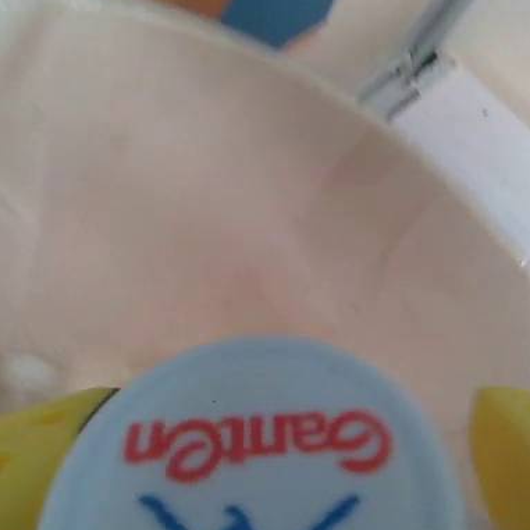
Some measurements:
How far vertically does the bin at (123, 155) sit from the gripper's forward line, in the gripper's own frame? (Unit: cm)
Up: 2.0 cm.
Is the pale blue-white bottle cap at (253, 448) less than 2 cm from the gripper's fingertips?
No.
How far ahead of the fingertips is the bin at (123, 155), measured along the gripper's pointing direction? (Unit: cm)
~7.5 cm.
You're trying to reach the bin at (123, 155). Move left or right?
Left.
